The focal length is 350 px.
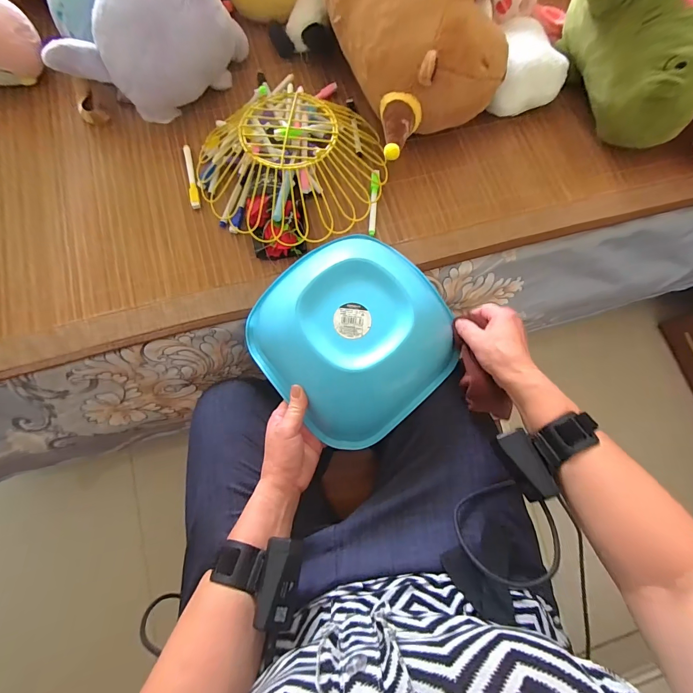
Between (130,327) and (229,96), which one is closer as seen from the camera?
(130,327)

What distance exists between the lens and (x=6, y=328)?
1.597ft

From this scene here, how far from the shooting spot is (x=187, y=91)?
0.547 m

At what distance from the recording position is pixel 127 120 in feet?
1.880

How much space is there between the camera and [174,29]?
1.559 ft

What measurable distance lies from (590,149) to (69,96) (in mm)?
889

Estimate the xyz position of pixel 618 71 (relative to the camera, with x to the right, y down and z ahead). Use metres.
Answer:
(0.397, -0.401, 0.497)

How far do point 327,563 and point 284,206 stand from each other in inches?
17.66

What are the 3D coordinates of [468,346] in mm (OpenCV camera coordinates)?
(155, 0, 437)

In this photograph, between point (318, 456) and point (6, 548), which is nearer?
point (318, 456)

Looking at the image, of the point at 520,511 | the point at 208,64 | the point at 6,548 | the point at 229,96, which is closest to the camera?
the point at 520,511

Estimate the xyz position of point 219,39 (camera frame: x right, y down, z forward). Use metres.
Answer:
(-0.191, -0.463, 0.518)

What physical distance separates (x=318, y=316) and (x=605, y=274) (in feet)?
1.912

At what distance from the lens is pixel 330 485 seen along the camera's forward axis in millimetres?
510

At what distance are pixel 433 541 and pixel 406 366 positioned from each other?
198 mm

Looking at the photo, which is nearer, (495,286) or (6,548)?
(495,286)

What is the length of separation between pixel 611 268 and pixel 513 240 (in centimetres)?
24.6

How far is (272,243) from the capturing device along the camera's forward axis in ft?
1.636

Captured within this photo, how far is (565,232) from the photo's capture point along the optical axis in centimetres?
55.2

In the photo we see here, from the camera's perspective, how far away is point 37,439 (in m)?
0.558

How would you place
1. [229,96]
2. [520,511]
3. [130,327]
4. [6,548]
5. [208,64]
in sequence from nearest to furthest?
1. [520,511]
2. [130,327]
3. [208,64]
4. [229,96]
5. [6,548]

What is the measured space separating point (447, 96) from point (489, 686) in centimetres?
61.9

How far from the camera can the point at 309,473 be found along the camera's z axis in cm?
41.9
